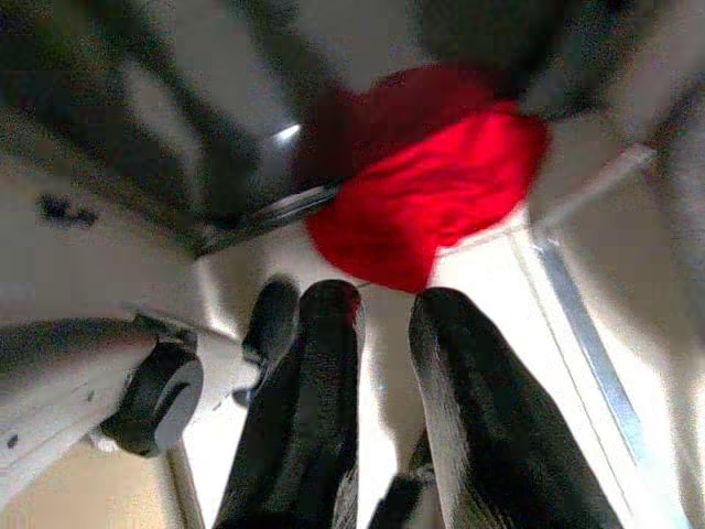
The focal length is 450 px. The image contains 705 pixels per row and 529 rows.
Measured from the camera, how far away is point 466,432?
6.1 centimetres

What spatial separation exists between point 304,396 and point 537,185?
64.8cm

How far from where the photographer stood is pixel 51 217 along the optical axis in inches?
16.70

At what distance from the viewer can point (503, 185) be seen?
2.043 feet

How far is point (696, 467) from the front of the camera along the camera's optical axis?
556 millimetres

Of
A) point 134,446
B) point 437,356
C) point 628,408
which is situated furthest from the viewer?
point 628,408

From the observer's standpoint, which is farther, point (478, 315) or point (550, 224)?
point (550, 224)

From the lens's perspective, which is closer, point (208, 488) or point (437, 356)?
point (437, 356)

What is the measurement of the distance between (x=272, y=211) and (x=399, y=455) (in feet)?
1.349

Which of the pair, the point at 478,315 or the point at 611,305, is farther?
the point at 611,305

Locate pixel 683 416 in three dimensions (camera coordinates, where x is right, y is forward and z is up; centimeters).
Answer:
(43.4, 56.8, -20.1)

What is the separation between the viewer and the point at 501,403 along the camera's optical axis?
0.063 m

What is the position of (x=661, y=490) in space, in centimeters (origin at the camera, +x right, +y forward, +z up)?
(39.6, 55.6, -29.1)

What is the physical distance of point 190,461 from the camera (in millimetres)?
648

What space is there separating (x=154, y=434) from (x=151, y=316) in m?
0.094

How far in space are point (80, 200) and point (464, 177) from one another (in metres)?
0.473

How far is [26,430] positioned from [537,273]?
0.594 metres

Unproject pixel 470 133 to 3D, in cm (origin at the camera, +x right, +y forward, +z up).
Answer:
(16.9, 60.8, 17.4)

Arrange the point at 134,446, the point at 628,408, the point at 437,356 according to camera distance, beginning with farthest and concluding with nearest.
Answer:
the point at 628,408 → the point at 134,446 → the point at 437,356

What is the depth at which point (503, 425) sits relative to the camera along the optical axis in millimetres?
60

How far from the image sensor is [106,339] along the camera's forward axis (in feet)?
0.832

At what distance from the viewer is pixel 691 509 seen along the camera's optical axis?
54.8cm

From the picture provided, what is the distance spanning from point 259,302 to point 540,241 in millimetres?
412
